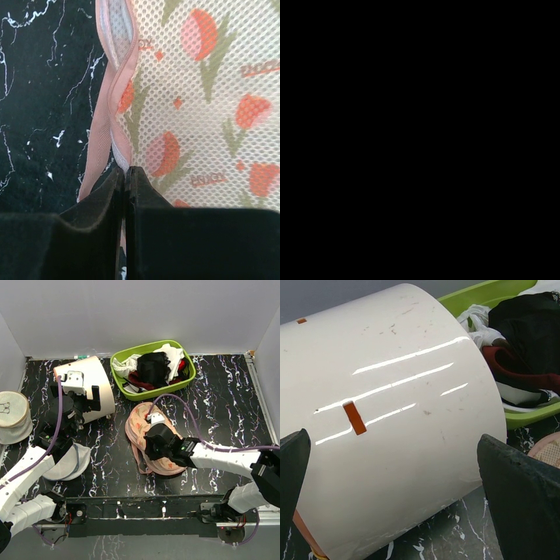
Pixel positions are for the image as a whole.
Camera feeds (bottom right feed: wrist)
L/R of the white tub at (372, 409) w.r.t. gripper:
left
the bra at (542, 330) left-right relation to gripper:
right
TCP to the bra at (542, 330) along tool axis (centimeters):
28.0
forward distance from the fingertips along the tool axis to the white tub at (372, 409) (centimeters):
3.7
